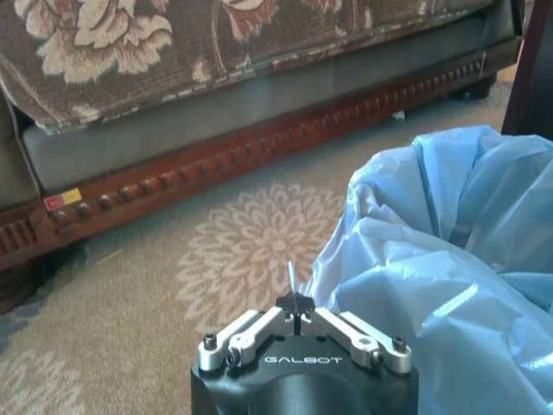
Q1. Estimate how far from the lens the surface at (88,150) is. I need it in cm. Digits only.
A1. 53.2

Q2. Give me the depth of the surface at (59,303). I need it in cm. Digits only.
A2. 56.3

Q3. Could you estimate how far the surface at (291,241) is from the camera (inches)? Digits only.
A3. 25.1

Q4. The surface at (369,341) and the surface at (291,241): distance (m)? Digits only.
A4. 0.510

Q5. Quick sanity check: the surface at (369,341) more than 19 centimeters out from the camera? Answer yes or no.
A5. no

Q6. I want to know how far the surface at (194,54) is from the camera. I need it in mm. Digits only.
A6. 493

